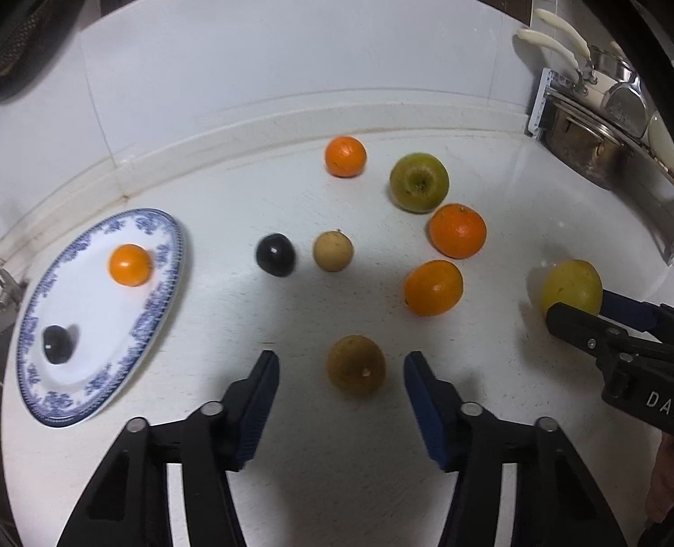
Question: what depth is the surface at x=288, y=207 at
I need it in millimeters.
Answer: 227 millimeters

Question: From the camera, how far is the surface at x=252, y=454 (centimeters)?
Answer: 6.8 centimeters

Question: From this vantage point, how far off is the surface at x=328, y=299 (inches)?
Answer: 6.4 inches

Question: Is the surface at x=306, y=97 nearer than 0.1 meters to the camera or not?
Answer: No

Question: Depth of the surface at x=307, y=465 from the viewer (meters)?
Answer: 0.102 meters

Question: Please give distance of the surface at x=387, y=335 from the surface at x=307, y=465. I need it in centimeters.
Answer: 8.1 centimeters

